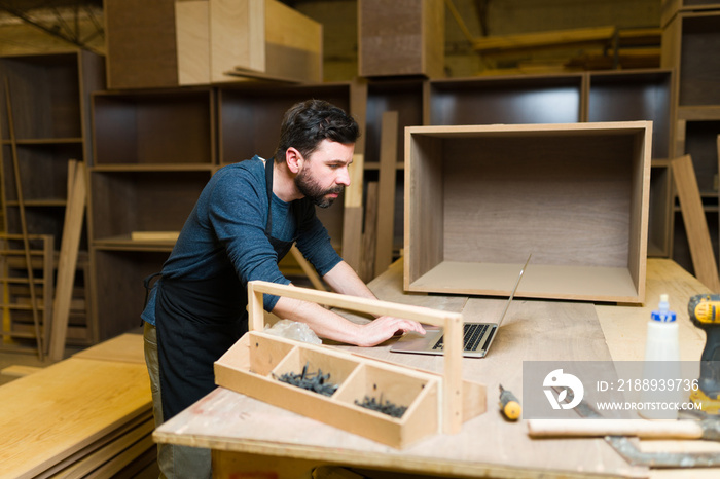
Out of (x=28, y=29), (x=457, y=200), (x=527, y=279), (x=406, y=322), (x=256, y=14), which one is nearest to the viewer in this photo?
(x=406, y=322)

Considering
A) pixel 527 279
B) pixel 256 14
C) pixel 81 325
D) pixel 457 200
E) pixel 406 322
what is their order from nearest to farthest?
1. pixel 406 322
2. pixel 527 279
3. pixel 457 200
4. pixel 256 14
5. pixel 81 325

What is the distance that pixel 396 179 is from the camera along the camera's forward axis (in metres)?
3.92

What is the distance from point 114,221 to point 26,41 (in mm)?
7396

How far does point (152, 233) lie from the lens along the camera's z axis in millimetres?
4094

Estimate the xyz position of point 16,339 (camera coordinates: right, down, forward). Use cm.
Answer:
(-256, 75, 439)

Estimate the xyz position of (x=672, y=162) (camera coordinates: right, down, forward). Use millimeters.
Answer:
(1537, -377, 2898)

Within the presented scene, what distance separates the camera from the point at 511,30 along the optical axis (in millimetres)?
8281

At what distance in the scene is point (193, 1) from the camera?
3557 mm

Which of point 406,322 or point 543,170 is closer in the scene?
point 406,322

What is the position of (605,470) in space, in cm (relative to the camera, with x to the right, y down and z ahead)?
(33, 31, 79)

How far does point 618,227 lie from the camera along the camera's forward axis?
2.07m

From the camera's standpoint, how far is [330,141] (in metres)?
1.61

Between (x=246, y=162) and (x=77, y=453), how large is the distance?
3.56ft

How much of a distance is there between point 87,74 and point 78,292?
5.02 ft

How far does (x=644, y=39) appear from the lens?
4.40 metres

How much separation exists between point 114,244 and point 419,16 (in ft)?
8.16

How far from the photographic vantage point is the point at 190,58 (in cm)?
363

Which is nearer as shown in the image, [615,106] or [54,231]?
[615,106]

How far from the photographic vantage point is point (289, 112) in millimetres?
1667

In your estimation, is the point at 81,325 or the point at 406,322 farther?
the point at 81,325

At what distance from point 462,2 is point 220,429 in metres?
8.03

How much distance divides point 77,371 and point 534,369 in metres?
2.04
